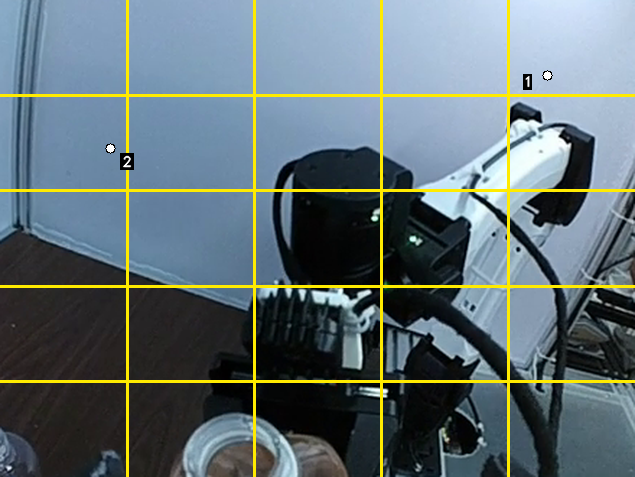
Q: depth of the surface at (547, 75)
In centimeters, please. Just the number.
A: 62.2
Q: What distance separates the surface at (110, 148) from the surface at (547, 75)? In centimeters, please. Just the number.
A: 70.3
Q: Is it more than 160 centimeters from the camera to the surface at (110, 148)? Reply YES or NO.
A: NO.
